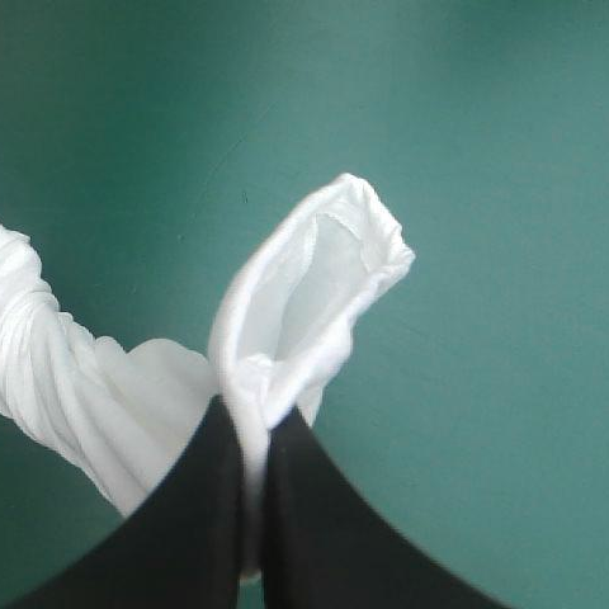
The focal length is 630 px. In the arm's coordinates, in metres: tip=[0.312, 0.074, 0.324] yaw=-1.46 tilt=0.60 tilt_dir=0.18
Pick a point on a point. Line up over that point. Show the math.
Point: pixel (250, 424)
Where the gripper would land: (266, 432)
Offset right in the picture ≈ -0.001 m
Offset up in the picture ≈ 0.003 m
Picture right, in the arm's axes = (cos(yaw), sin(yaw)) = (cos(-1.46), sin(-1.46)) = (0.111, -0.994)
Picture up, in the arm's axes = (-sin(yaw), cos(yaw)) = (0.994, 0.111)
Move = offset right * picture right + offset up * picture up = -0.001 * (0.111, -0.994) + 0.003 * (0.994, 0.111) = (0.003, 0.001) m
Goal = tip + move = (0.312, 0.074) + (0.003, 0.001) = (0.315, 0.075) m
Distance to move = sqrt(0.003^2 + 0.001^2) = 0.003 m
Lined up to begin with (within 0.02 m)? 0.003 < 0.02, so yes
